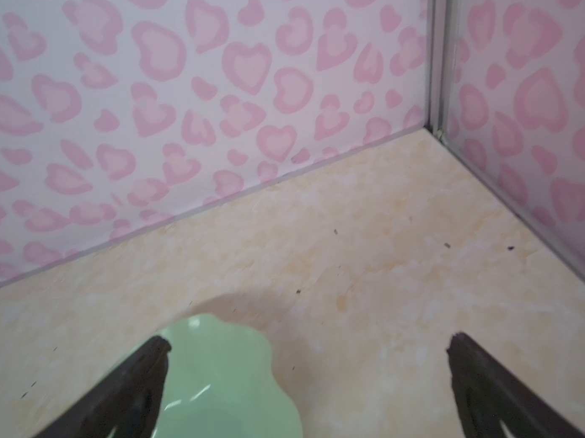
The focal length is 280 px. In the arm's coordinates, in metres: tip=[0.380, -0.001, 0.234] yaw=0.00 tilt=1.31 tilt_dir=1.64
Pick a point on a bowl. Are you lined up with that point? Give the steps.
Bowl: pixel (219, 372)
Where the gripper would land, going straight down: below the image
Offset right in the image: about -0.148 m
Offset up in the image: about 0.064 m
Image right, in the arm's axes = (cos(yaw), sin(yaw)) = (cos(0.00), sin(0.00)) = (1.000, 0.000)
Image up, in the arm's axes = (-sin(yaw), cos(yaw)) = (0.000, 1.000)
Move = offset right * image right + offset up * image up = -0.148 * (1.000, 0.000) + 0.064 * (0.000, 1.000) = (-0.148, 0.064) m
Goal = tip + move = (0.380, -0.001) + (-0.148, 0.064) = (0.232, 0.063) m
Distance to move = sqrt((-0.148)^2 + 0.064^2) = 0.161 m
Lined up (within 0.02 m)? 0.161 >= 0.02, so no
